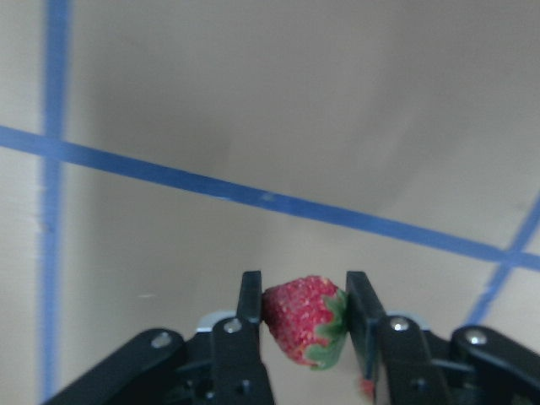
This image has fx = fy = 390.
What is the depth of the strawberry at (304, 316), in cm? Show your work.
True size ≈ 2.9 cm
Edges: (304, 278), (304, 364)
Size in pixels = 364 - 278 = 86 px
Depth = focal length · true size / size in pixels = 390 · 2.9 / 86 = 13.2 cm
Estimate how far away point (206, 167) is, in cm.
18.5
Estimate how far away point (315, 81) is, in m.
0.171
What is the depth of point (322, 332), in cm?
12.9
